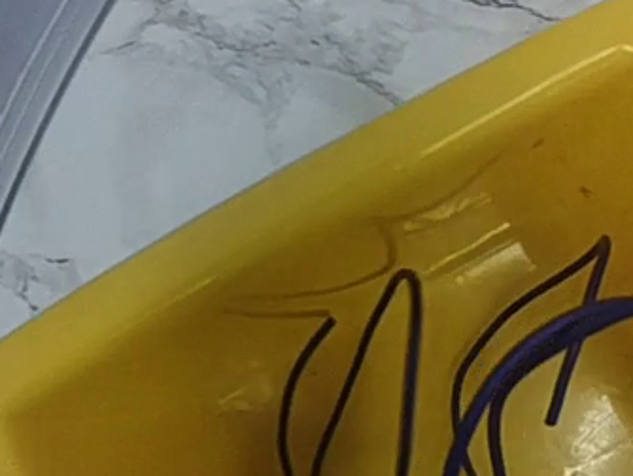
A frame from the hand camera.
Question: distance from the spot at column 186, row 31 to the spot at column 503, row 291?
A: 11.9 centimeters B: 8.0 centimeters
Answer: A

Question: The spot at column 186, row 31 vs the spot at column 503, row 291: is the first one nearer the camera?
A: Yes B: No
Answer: B

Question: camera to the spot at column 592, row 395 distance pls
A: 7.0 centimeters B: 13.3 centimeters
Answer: B

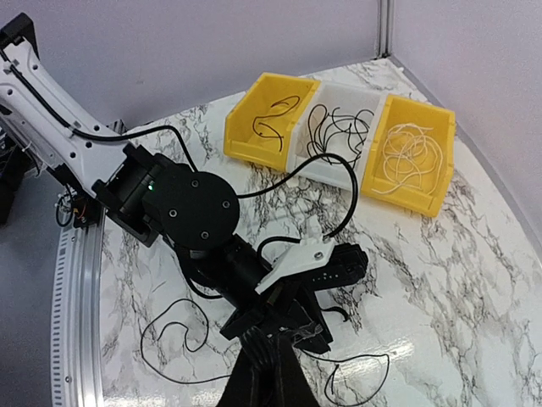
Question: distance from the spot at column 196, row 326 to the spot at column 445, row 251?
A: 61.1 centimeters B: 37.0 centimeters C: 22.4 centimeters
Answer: B

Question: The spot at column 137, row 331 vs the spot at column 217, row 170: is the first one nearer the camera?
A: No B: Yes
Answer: B

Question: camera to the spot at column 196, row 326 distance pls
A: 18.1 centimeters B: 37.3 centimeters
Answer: B

